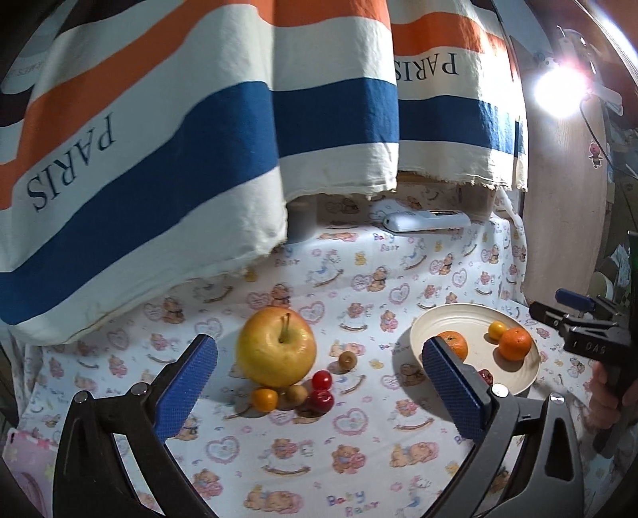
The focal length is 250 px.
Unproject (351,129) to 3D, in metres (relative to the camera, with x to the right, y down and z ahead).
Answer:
(0.030, -0.120, 0.190)

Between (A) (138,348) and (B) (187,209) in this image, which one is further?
(A) (138,348)

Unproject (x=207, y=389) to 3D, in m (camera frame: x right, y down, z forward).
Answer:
(-0.132, 0.148, 0.246)

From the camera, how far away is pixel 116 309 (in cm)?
16.4

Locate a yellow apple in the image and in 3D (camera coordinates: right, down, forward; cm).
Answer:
[276, 347], at (-4.1, 8.0, 23.1)

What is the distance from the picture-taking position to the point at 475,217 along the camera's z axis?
0.37 meters

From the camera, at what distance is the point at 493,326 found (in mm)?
279

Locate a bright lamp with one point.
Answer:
(560, 89)

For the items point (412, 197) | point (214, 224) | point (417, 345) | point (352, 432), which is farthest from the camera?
point (412, 197)

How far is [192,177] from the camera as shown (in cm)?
13.7

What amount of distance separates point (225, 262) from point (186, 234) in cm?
4.0

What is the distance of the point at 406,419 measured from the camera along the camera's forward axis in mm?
201

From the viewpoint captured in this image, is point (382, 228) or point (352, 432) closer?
point (352, 432)

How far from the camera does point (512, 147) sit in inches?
9.51

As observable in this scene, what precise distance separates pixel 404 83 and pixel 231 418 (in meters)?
0.48

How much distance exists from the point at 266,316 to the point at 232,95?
20.3 cm

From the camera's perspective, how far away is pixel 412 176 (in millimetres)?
445

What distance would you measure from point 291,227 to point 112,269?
19.3 cm

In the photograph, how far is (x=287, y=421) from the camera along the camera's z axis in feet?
0.69
